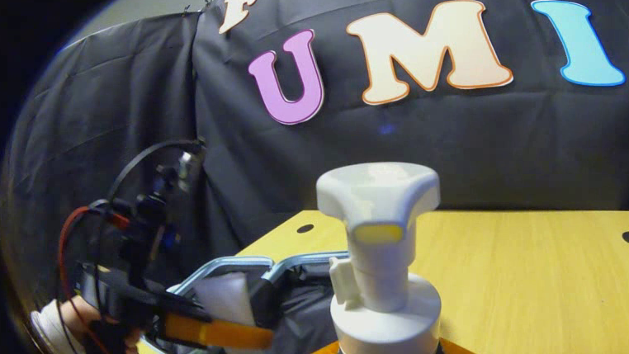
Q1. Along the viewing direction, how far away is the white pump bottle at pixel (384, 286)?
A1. About 7.5cm.

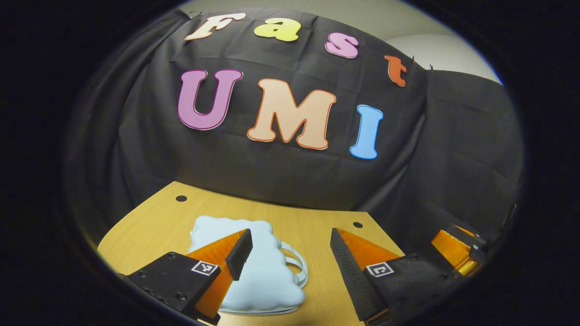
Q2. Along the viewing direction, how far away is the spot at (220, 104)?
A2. About 51.8cm.

